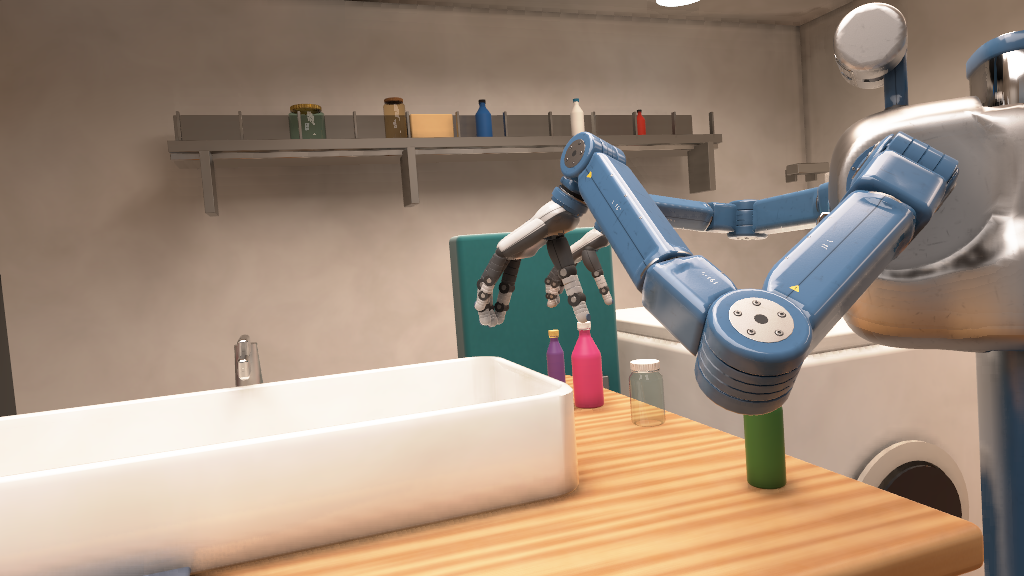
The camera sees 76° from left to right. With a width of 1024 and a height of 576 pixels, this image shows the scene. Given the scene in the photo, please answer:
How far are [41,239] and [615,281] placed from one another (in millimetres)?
3058

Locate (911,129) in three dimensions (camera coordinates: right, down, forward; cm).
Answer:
(65.4, -25.9, 107.7)

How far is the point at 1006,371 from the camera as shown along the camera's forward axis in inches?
42.76

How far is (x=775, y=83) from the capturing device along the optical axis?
4.506 meters

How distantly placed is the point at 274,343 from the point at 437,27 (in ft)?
6.447

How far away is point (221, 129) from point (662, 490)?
2.942 metres

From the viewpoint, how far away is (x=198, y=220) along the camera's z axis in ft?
10.929

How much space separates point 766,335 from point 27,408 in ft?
11.646

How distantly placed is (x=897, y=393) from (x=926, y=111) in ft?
3.251

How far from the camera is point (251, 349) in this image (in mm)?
1324

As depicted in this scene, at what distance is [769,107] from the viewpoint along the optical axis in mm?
4495

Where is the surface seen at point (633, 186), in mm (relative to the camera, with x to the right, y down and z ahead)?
(176, -147, 954)

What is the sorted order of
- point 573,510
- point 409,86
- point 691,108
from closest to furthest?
point 573,510 → point 409,86 → point 691,108

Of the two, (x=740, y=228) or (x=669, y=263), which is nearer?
(x=669, y=263)

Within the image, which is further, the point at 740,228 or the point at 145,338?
the point at 145,338

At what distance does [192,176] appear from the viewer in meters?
3.316

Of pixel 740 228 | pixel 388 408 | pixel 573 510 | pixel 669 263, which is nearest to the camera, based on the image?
pixel 669 263

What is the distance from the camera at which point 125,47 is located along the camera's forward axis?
3.203m

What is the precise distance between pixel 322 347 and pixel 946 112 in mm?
3089

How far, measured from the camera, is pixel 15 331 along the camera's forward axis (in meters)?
3.084

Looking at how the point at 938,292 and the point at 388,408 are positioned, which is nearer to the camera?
the point at 938,292

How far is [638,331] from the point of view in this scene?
230.0cm

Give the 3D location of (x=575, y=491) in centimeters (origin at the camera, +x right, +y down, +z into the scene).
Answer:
(9.8, 31.5, 101.9)
